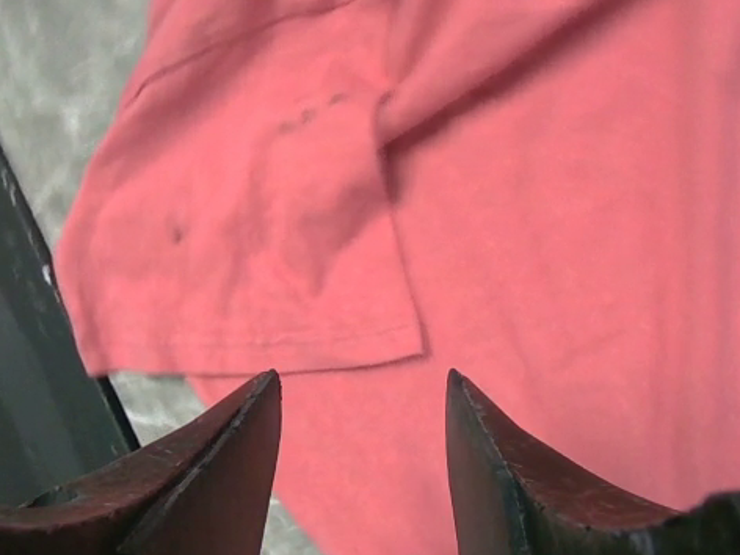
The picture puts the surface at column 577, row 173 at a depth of 264 mm.
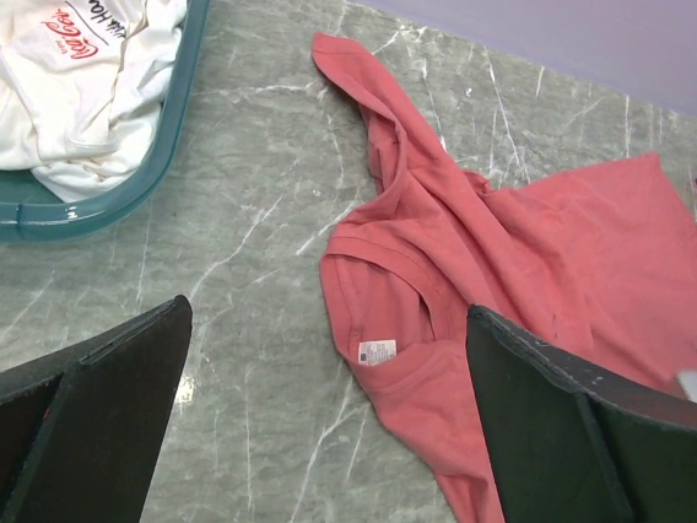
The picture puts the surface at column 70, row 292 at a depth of 344 mm.
